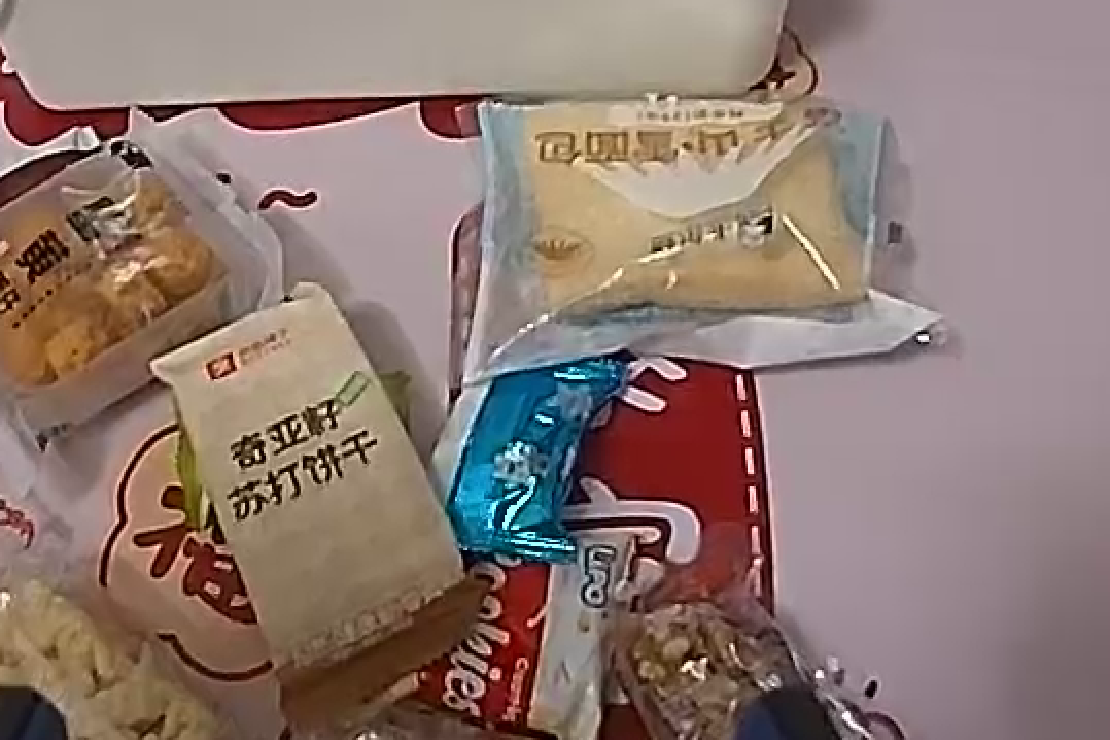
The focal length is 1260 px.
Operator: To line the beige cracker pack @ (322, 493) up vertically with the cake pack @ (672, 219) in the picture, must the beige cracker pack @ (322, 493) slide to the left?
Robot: no
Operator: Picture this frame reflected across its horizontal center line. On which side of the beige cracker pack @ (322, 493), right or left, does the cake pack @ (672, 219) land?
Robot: right
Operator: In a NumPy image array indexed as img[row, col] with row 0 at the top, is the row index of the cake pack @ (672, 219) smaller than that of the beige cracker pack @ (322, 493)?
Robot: yes
